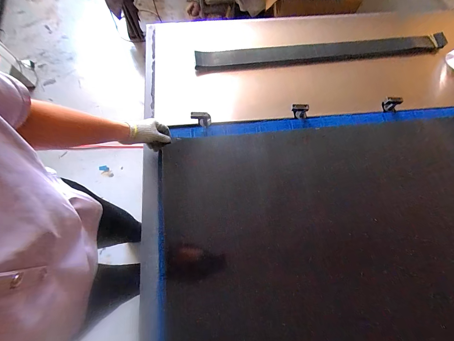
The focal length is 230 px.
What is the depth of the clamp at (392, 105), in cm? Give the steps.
Opposite edges: (382, 102), (402, 102)
Actual size ≈ 6.5 cm
Size in pixels = 402 − 382 = 20 px
Distance from the camera = focal length × actual size ÷ size in pixels = 230 × 6.5 ÷ 20 = 74.8 cm
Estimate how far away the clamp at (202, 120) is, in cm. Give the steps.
Opposite edges: (190, 118), (211, 118)
Actual size ≈ 6.2 cm
Size in pixels = 211 − 190 = 21 px
Distance from the camera = focal length × actual size ÷ size in pixels = 230 × 6.2 ÷ 21 = 67.9 cm
